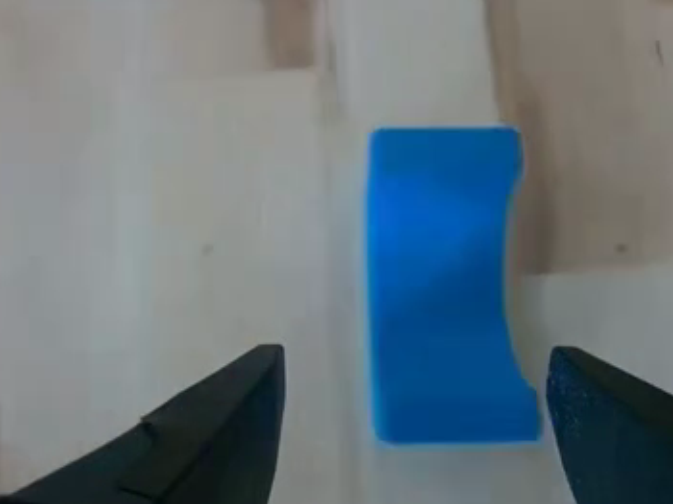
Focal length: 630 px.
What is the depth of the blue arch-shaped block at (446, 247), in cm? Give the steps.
Real size ~ 6.4 cm
Edge pixels: (440, 128), (456, 443)
Size in the image = sqrt((456 - 440)**2 + (443 - 128)**2) = 315 px
Distance from the camera = focal length * real size / size in the image = 630 * 6.4 / 315 = 12.8 cm
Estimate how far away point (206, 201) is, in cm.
14.8
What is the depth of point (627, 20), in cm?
15.9
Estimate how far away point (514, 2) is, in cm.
15.9
